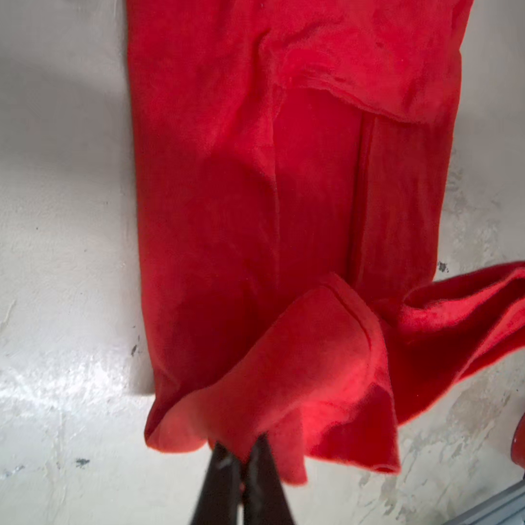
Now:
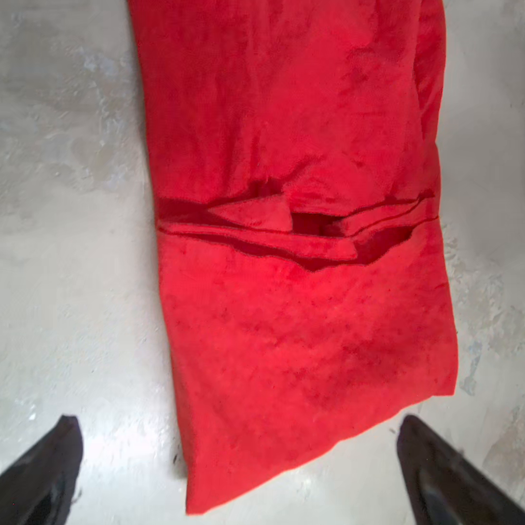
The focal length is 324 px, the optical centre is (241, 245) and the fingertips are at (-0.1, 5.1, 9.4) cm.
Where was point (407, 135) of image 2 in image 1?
[436, 23]
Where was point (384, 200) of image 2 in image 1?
[400, 98]
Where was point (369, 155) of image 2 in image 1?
[391, 35]
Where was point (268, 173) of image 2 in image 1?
[272, 20]
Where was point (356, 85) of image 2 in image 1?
out of view
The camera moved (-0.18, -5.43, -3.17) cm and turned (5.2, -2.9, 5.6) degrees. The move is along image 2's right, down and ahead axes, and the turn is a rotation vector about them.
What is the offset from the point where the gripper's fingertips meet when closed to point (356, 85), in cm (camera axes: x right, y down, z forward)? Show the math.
Match in image 1: out of view, so can't triangulate
Estimated depth ≈ 25.2 cm
Right of the camera ≈ 9.0 cm
Down from the camera ≈ -11.7 cm
Offset = (right, down, depth) - fingertips = (9.0, -11.7, 25.2) - (-0.1, 5.1, 9.4) = (9.1, -16.8, 15.8) cm
Between the fingers? no
